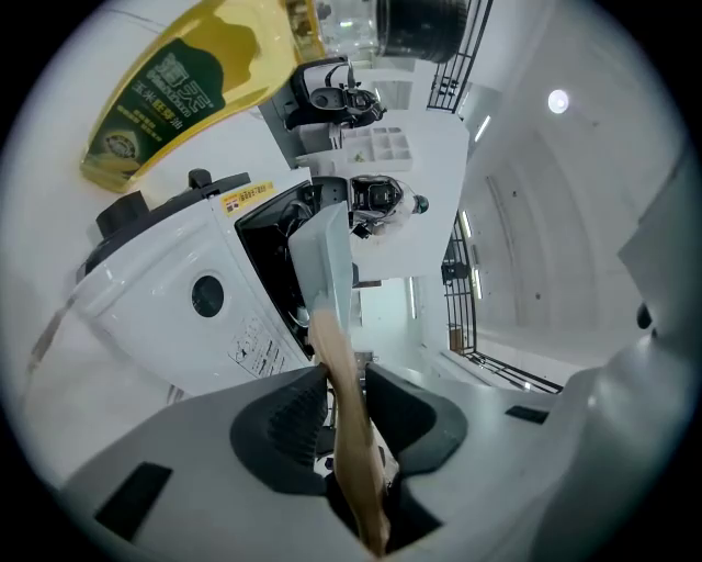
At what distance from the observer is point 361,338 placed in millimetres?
4482

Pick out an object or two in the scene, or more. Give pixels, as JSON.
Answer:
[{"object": "bottle", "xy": [188, 82]}, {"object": "handle", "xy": [346, 385]}, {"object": "spatula", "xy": [327, 258]}]

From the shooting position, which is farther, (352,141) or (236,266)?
(352,141)

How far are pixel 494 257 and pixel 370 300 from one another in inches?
159.77

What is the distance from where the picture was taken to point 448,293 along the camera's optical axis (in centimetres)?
371.7

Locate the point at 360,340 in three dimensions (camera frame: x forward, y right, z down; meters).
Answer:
(4.486, 0.260, 1.695)

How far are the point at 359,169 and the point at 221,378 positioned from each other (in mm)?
3017

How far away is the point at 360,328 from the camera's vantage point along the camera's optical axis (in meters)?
4.481

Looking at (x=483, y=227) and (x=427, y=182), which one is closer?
(x=427, y=182)

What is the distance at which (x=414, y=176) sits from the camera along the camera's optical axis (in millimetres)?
2411

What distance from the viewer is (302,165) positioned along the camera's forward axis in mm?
2228

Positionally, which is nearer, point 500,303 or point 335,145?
point 335,145

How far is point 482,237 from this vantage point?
4542 millimetres

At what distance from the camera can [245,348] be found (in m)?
0.097

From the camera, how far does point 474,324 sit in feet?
11.459

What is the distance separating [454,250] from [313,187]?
4443 millimetres

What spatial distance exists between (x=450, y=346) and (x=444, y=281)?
1585mm

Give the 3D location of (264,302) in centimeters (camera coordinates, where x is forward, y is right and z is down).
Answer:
(12.7, -7.1, 1.8)
